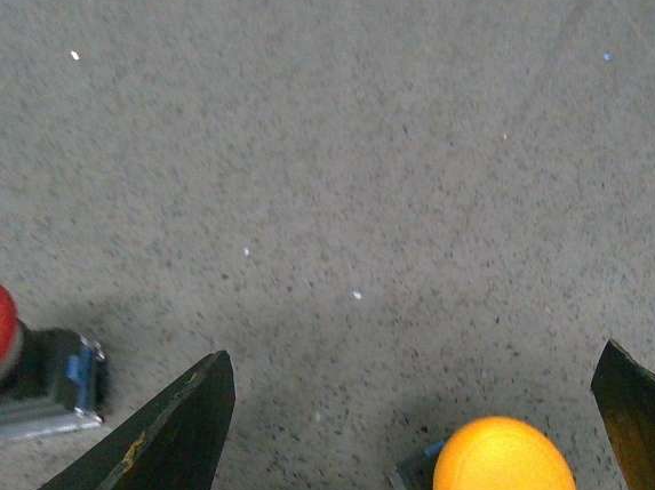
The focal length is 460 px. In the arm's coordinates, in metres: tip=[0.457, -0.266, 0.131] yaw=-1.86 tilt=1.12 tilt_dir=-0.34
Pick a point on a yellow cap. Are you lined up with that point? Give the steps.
Yellow cap: at (504, 481)
Going straight down, the gripper lands at: (353, 455)
Gap right in the picture ~ 0.027 m
Gap up in the picture ~ -0.021 m
Picture right, in the arm's axes = (cos(yaw), sin(yaw)) = (cos(-1.86), sin(-1.86)) = (-0.285, -0.958)
Picture up, in the arm's axes = (-sin(yaw), cos(yaw)) = (0.958, -0.285)
Move = gap right * picture right + gap up * picture up = 0.027 * (-0.285, -0.958) + (-0.021) * (0.958, -0.285) = (-0.028, -0.020) m
Target = tip + move = (0.457, -0.266) + (-0.028, -0.020) = (0.429, -0.286) m
Distance to move = sqrt((-0.028)**2 + (-0.020)**2) = 0.034 m
Lined up (within 0.02 m)? 0.034 >= 0.02, so no
